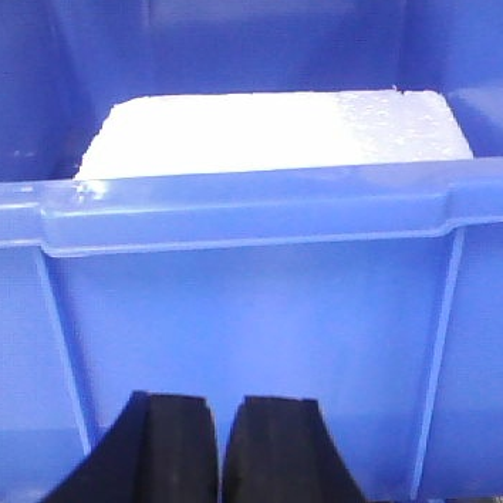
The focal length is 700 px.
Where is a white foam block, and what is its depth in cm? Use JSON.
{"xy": [220, 132], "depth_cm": 48.0}
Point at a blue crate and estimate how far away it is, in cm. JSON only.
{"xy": [469, 310], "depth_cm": 25.5}
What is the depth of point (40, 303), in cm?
24.7
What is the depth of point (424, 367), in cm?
27.3
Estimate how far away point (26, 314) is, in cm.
25.0
